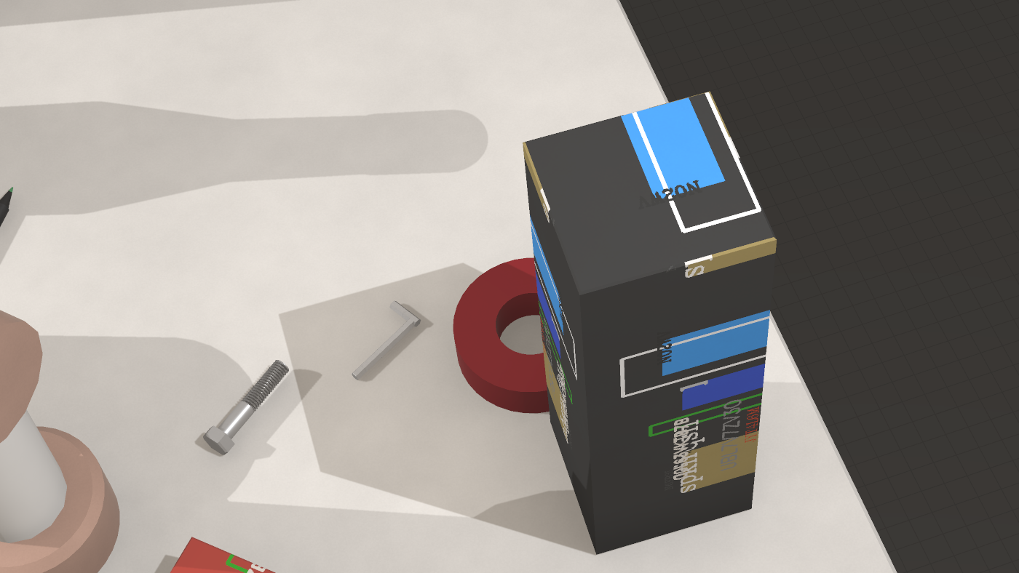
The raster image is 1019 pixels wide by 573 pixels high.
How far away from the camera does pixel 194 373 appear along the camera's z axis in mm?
864

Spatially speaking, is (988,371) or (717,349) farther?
(988,371)

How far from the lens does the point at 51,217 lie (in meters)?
0.916

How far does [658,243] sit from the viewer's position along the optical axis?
0.638 metres

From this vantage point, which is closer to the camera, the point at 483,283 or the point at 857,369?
the point at 483,283

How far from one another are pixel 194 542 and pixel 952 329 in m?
0.962

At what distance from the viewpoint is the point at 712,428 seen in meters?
0.737

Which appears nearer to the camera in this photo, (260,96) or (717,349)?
(717,349)

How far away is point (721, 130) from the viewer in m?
0.662

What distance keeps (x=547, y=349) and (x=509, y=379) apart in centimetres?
6.5

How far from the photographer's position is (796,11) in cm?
180.3

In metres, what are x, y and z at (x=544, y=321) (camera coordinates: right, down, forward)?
(0.014, 0.014, 0.753)

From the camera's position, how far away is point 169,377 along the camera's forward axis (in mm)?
863

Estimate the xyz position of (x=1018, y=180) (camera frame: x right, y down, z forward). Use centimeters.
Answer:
(44.8, -9.3, 168.3)

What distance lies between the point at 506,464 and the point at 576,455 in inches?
2.47

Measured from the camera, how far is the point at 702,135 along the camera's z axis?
66.1 centimetres

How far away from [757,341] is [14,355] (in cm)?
27.0

